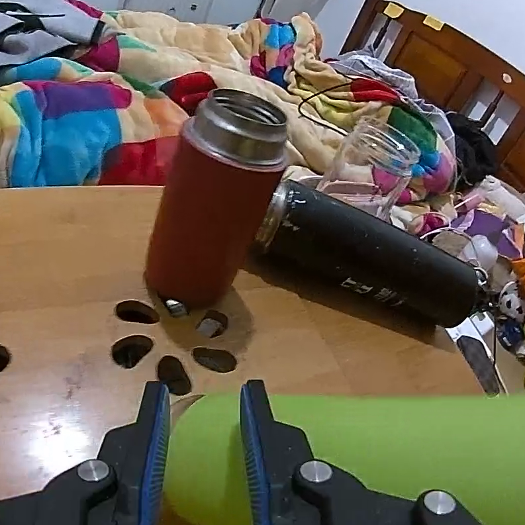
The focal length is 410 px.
Placing a thin print of this photo face down on a lightbox and looking down through the paper, which side would the black bottle seen at (x=367, y=267) appear on: right or left?
a) right b) left
b
Which way, right or left in the image, would the lime-green cup seen at (x=440, y=460) be shoved if the red steel flask seen at (x=215, y=208) were pushed straight into it?
a) right b) left
a
Compared with the lime-green cup seen at (x=440, y=460), does the red steel flask seen at (x=215, y=208) need the focus ring turned more toward minimum focus?
a) no b) yes
a
Which of the two gets the smaller horizontal pixel coordinate, the red steel flask seen at (x=215, y=208) or the black bottle seen at (x=367, y=267)?
a) the black bottle b) the red steel flask
b
